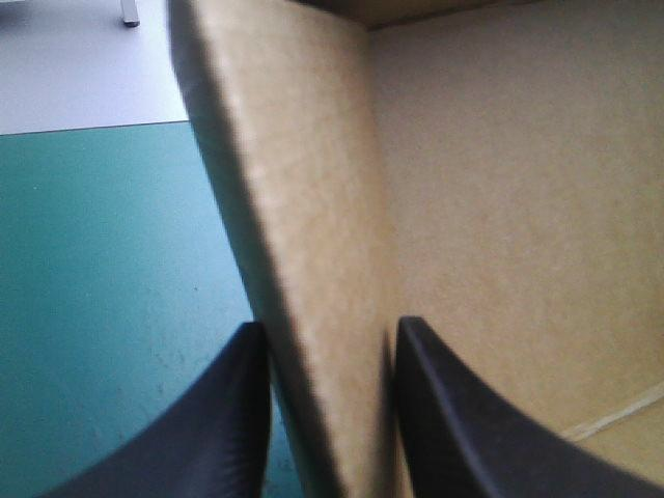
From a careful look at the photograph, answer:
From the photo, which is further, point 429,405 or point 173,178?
point 173,178

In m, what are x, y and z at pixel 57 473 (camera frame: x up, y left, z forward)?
(-0.160, 0.173, 0.331)

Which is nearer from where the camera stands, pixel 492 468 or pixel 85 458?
pixel 492 468

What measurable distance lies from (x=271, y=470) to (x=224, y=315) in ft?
0.387

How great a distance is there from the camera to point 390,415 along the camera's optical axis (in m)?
0.124

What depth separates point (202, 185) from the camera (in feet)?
1.551

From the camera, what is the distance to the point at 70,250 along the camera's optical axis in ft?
1.375

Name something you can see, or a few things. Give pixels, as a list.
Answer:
- wall (312,208)

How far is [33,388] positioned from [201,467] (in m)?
0.357

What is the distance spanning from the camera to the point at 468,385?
0.086m

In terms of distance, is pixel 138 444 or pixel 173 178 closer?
pixel 138 444

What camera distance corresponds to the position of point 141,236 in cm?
43.5

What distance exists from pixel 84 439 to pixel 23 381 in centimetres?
6.2

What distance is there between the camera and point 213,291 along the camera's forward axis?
41.5 centimetres

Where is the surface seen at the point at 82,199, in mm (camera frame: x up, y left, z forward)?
(21, 212, 448)

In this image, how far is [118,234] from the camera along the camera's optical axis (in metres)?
0.432

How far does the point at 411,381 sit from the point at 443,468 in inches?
0.86

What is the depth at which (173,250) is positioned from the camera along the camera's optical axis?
0.431m
